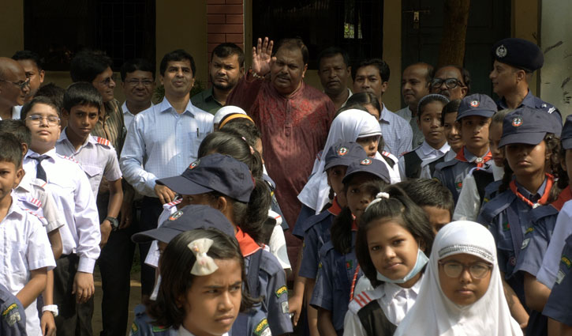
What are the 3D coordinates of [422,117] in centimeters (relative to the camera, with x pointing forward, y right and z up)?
(544, 90, 33)

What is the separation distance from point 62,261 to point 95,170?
0.77 meters

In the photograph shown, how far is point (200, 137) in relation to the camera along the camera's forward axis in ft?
17.7

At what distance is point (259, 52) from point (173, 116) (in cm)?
71

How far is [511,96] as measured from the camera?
5.11 meters

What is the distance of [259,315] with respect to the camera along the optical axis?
2.87m

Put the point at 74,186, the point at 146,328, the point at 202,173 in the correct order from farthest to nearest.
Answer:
the point at 74,186 > the point at 202,173 > the point at 146,328

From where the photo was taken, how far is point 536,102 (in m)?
5.04

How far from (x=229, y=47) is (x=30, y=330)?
2848 millimetres

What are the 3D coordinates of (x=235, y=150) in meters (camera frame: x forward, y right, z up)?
(3.82, -0.23, 0.08)

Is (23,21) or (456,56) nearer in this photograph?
(456,56)

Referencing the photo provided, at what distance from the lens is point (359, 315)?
9.72ft

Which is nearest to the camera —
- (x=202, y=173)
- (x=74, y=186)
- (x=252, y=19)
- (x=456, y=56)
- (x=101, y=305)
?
(x=202, y=173)

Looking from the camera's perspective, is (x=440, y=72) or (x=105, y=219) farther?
(x=440, y=72)

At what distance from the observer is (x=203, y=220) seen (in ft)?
9.12

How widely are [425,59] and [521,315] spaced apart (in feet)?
20.9

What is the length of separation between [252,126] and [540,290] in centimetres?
197

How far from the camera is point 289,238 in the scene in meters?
4.96

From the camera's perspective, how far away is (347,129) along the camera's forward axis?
455 cm

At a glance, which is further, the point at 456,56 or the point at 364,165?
the point at 456,56

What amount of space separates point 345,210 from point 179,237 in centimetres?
129

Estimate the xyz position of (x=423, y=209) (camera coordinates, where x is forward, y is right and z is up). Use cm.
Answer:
(348, 58, -18)

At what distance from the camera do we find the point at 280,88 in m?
5.33
